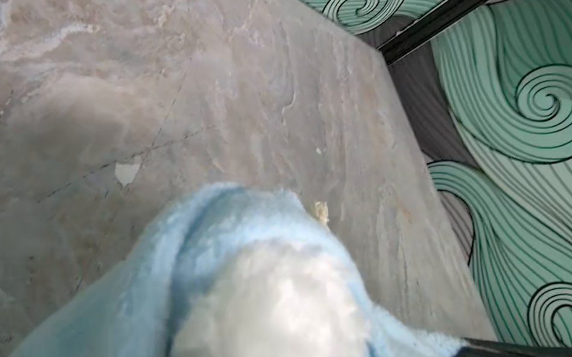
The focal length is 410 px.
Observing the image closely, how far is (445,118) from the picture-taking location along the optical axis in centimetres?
78.5

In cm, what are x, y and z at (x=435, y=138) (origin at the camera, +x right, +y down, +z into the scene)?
(27.1, -7.3, 79.2)

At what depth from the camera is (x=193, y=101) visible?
33.9 cm

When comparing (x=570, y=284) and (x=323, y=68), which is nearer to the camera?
(x=323, y=68)

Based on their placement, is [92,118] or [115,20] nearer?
[92,118]

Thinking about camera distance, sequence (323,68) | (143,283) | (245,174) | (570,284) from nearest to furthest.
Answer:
(143,283) < (245,174) < (323,68) < (570,284)

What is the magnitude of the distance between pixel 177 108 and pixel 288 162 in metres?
0.131

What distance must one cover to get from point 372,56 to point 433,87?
14.0 centimetres

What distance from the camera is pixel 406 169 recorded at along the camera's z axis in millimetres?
642

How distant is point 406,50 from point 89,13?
26.79 inches

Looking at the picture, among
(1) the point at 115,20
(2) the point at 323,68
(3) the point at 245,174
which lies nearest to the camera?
(1) the point at 115,20

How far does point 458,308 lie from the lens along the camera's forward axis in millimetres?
578

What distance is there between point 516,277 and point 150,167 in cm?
63.3

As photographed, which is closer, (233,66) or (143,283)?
(143,283)

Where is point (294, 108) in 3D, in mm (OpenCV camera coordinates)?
(7, -76, 463)

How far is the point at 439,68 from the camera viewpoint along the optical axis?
31.41 inches

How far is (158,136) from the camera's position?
0.969ft

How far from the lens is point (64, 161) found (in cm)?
23.3

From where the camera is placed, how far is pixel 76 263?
0.219 meters

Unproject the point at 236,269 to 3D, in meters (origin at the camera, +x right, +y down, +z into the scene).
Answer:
(-0.011, 0.017, 0.085)

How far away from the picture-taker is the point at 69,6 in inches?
10.81

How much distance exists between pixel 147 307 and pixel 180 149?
23.9 cm

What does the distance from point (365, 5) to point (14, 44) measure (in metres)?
0.623
